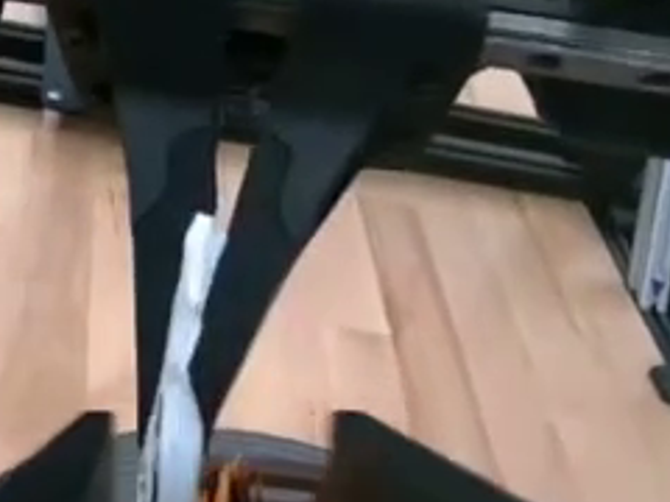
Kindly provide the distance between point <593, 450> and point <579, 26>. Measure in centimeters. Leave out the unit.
43.1
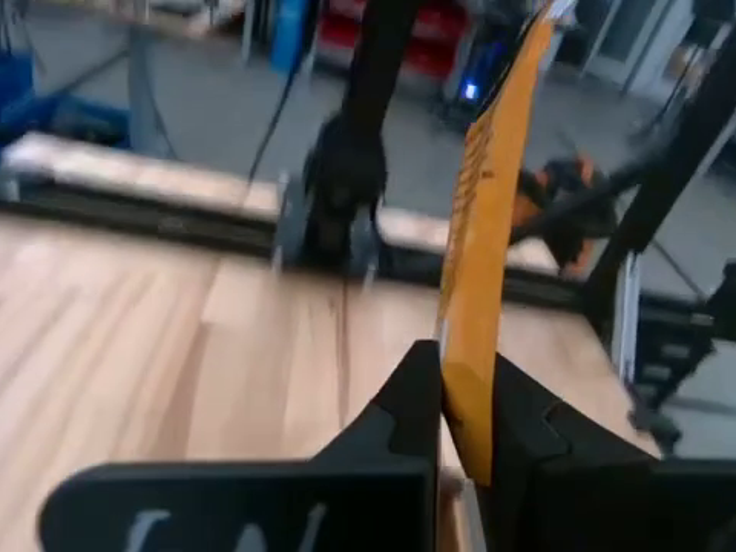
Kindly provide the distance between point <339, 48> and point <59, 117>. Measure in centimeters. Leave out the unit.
261.9
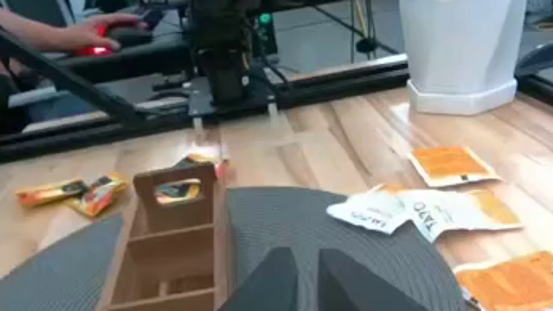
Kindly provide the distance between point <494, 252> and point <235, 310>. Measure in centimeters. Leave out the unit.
34.3
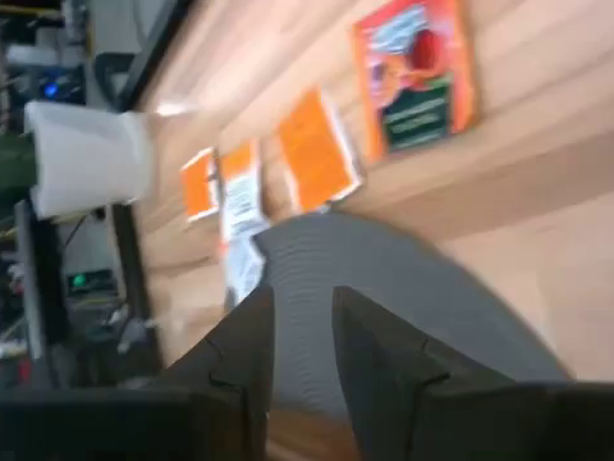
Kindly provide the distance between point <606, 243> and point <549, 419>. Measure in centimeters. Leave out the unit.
15.1
